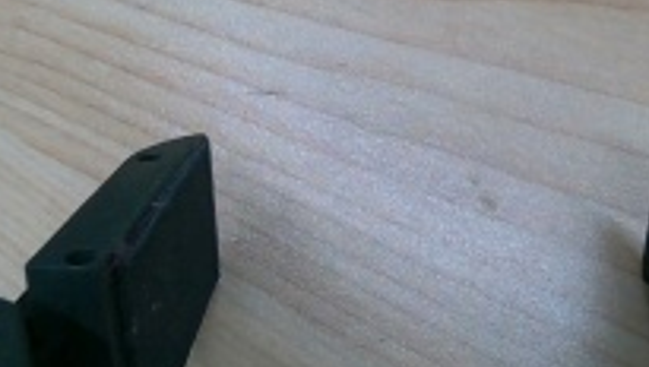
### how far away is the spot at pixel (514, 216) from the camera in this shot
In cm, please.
10.8cm

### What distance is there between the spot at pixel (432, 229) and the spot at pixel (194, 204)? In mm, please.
42mm

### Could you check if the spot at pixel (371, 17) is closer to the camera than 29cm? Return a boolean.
true

